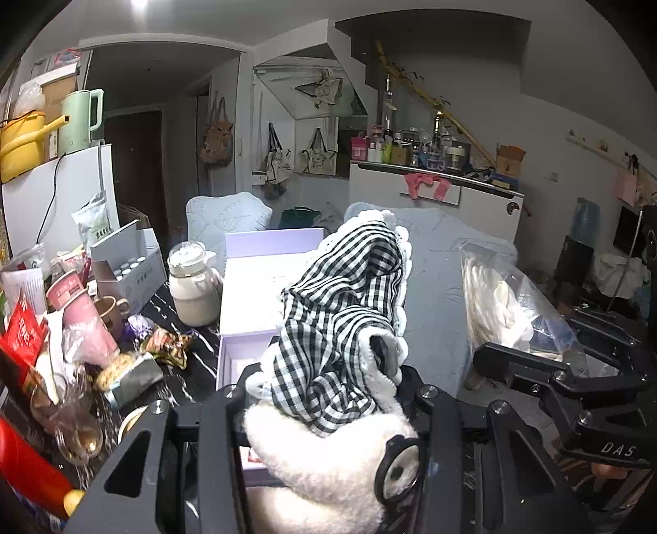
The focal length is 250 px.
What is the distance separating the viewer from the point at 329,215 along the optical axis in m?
2.178

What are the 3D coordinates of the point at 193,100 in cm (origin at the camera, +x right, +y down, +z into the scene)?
(-164.5, -218.7, 219.8)

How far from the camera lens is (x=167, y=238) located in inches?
122.32

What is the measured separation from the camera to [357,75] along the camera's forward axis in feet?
4.467

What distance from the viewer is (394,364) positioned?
0.090 metres

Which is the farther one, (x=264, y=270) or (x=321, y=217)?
(x=321, y=217)

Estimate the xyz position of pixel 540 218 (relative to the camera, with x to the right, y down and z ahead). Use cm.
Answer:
(205.3, -57.4, 173.4)

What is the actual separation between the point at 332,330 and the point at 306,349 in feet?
0.040

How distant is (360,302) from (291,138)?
2367mm

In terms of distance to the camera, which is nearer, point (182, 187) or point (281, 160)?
point (281, 160)

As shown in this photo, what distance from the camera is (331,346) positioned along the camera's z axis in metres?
0.090

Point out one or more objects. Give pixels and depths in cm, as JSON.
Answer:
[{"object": "bag", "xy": [505, 304], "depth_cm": 11.3}, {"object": "white jar", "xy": [192, 287], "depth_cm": 41.6}, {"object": "white plush toy", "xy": [328, 452], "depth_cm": 6.1}, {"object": "open lilac box", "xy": [263, 287], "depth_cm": 46.6}, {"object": "dark marbled table", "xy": [192, 369], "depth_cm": 36.7}]

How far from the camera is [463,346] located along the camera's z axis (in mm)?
525

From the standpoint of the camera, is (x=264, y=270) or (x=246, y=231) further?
(x=246, y=231)

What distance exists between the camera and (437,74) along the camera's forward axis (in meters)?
1.322

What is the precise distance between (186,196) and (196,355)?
323.5cm

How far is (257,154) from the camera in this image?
1.827 meters

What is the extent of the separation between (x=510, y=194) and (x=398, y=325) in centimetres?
150.8
